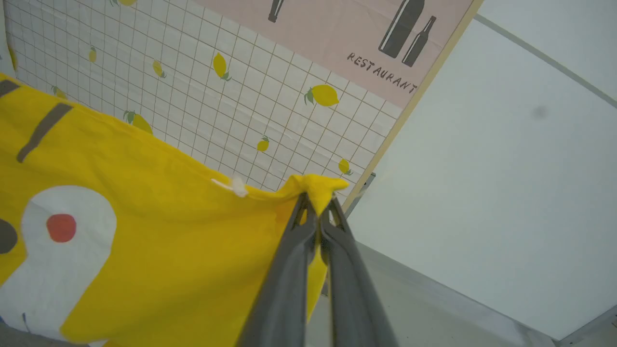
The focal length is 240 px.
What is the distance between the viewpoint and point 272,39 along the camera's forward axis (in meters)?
0.567

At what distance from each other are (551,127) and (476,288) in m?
0.655

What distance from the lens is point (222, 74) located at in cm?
62.7

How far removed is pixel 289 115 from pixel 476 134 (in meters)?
0.562

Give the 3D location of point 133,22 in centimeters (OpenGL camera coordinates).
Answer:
(-47.3, 40.5, -61.9)

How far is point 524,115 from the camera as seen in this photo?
671mm

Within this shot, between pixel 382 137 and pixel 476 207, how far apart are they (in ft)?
1.580

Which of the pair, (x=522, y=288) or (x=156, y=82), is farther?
(x=522, y=288)

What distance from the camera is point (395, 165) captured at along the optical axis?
0.805m

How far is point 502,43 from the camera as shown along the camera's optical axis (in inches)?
24.31

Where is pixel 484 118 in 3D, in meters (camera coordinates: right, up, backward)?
(0.516, 0.160, -0.697)

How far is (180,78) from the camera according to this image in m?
0.655

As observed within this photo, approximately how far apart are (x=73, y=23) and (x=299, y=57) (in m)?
0.696

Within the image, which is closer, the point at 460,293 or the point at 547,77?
the point at 547,77

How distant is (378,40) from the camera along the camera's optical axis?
52.4cm

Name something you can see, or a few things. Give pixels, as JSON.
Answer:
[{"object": "shirt", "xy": [145, 226]}]

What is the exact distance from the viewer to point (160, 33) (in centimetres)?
61.5

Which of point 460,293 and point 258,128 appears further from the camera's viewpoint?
point 460,293
